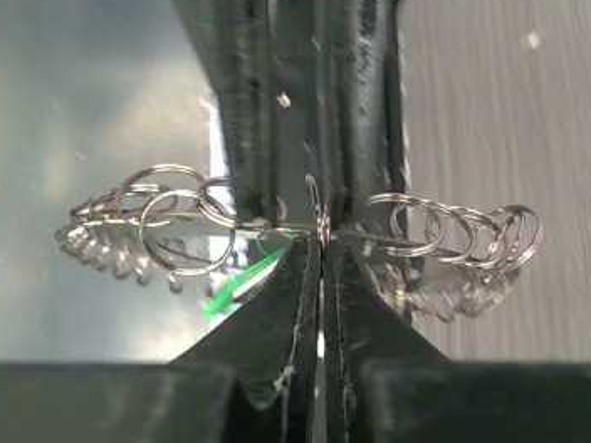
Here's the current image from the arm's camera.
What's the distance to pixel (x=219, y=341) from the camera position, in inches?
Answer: Maybe 3.5 inches.
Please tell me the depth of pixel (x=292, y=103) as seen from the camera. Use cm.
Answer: Its depth is about 47.2 centimetres.
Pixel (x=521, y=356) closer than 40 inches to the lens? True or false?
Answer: True.
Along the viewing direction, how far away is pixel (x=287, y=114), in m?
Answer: Somewhere near 0.471 metres.
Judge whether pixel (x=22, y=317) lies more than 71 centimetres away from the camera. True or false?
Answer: False.
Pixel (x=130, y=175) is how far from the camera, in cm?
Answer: I'd say 48.1 centimetres.
